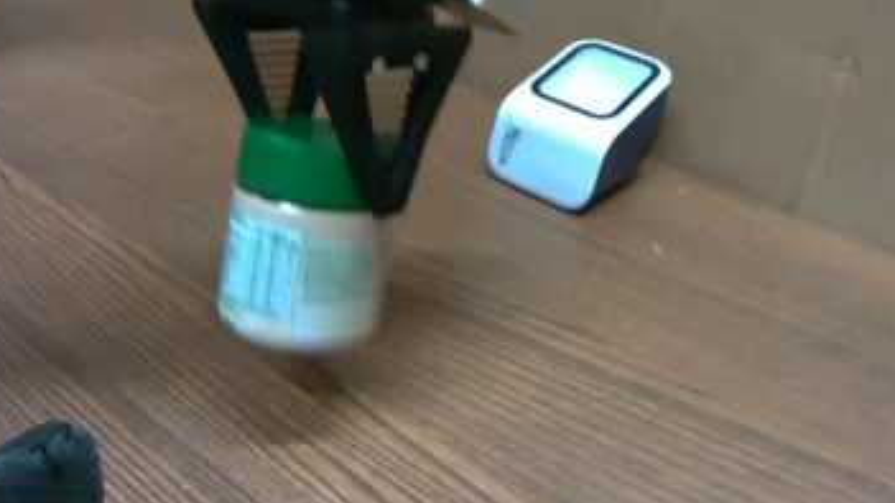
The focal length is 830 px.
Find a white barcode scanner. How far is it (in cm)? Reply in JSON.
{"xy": [577, 118], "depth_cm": 56.9}
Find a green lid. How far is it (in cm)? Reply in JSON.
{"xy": [294, 167], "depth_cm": 30.8}
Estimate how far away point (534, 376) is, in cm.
40.9
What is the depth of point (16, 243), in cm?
43.8
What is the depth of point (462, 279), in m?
0.478
